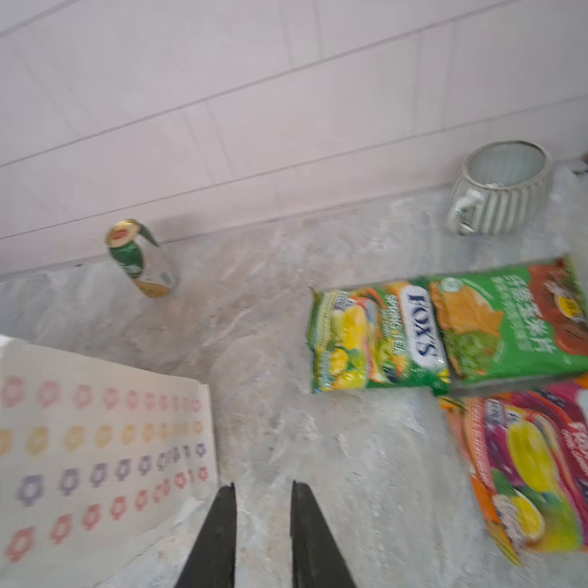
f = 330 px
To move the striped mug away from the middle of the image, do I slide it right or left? Right
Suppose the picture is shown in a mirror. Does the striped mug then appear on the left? Yes
